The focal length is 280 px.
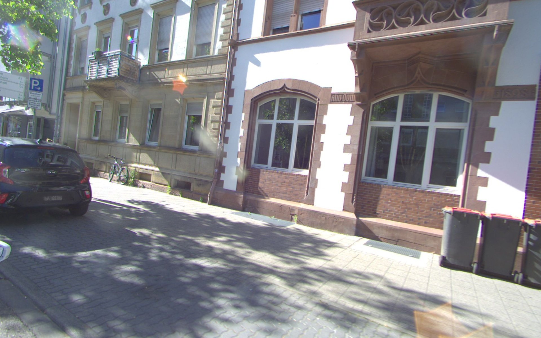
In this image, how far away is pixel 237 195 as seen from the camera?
8622mm

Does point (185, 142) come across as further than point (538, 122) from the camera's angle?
Yes

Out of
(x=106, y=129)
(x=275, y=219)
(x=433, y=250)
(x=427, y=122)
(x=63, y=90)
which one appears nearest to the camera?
(x=433, y=250)

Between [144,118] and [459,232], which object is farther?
[144,118]

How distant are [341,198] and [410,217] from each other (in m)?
1.61

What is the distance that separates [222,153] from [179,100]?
2995 mm

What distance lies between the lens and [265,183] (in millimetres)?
8329

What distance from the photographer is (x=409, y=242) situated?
6169mm

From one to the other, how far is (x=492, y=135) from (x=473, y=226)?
1923 mm

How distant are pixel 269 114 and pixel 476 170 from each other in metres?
7.40

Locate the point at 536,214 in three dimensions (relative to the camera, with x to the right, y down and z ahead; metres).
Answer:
(4.83, 0.67, 5.07)

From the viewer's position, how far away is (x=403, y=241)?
6.23 m

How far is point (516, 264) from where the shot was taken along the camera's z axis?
15.6ft

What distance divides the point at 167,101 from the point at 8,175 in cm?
674

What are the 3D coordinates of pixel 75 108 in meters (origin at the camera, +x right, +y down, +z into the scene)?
(-11.00, -3.65, 15.56)

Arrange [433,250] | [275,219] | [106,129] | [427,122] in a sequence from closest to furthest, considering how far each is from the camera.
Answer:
[433,250] → [427,122] → [275,219] → [106,129]

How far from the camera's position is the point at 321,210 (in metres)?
7.20

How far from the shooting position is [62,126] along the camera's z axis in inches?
607

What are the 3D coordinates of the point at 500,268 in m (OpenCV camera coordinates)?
(3.92, 1.50, 4.76)

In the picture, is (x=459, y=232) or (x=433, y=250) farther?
(x=433, y=250)

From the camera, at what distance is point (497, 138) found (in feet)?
17.9

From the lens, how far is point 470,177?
5640 millimetres

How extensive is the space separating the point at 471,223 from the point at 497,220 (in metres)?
0.38
